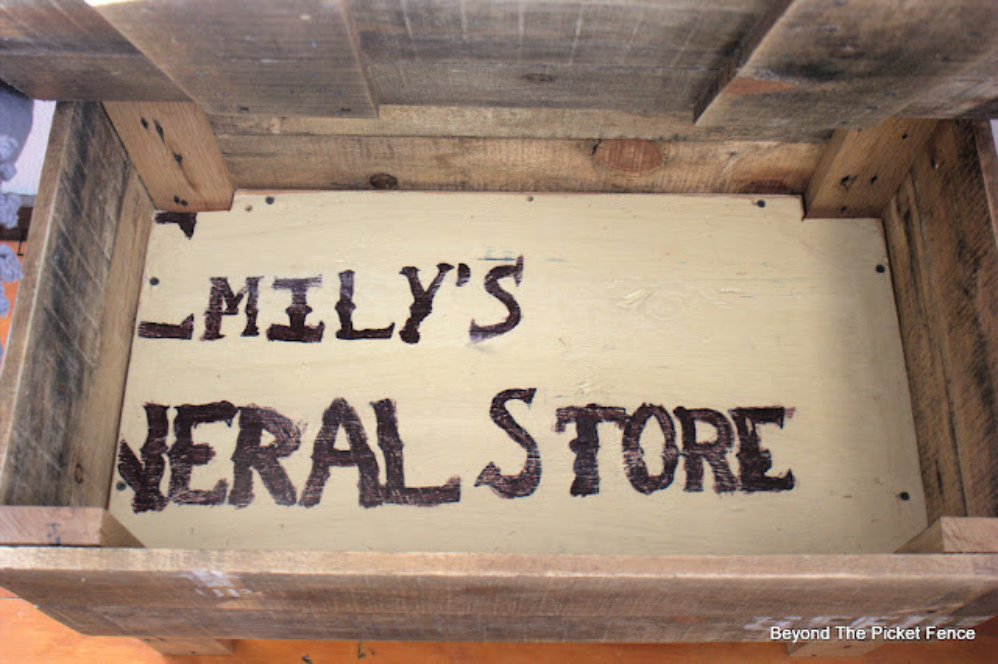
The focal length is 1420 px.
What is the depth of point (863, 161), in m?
0.953
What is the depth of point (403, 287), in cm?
96.6
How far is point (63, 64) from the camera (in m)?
0.840
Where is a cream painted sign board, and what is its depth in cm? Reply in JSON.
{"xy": [516, 379], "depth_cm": 93.8}
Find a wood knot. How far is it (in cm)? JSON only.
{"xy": [629, 155], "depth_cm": 96.7}
